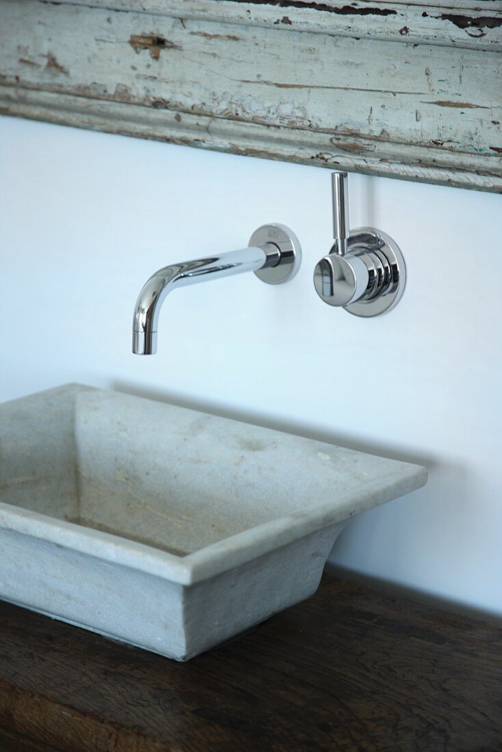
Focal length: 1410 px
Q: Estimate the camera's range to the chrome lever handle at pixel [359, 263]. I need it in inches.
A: About 42.0 in.
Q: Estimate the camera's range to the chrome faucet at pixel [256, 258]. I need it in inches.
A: About 44.0 in.
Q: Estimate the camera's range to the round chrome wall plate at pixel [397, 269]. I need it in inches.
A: About 43.1 in.
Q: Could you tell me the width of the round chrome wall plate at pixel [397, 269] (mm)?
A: 68 mm
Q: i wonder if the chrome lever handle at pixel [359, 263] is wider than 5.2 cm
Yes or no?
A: Yes
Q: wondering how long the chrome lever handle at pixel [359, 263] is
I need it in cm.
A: I'd say 11.3 cm.
